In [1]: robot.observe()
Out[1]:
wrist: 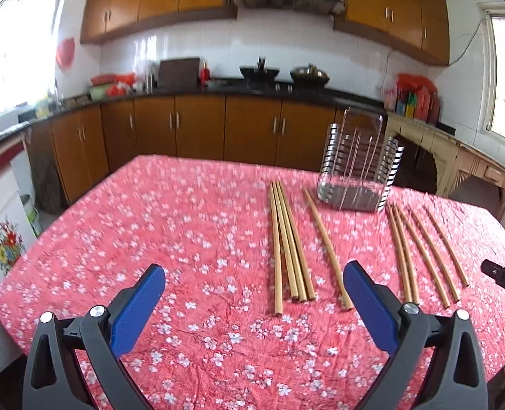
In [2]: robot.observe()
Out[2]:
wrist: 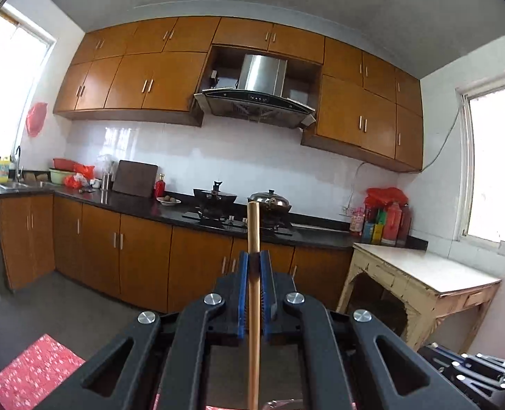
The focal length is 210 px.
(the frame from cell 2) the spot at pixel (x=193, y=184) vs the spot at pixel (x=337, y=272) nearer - the spot at pixel (x=337, y=272)
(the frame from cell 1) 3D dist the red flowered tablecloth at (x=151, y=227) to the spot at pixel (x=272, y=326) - 0.199 m
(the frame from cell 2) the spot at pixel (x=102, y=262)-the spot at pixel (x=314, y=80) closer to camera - the spot at pixel (x=102, y=262)
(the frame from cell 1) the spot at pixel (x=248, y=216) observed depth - 0.310 m
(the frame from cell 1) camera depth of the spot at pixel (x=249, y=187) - 0.389 m
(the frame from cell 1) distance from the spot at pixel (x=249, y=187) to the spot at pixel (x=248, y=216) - 0.094 m
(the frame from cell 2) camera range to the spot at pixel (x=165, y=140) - 1.687 m
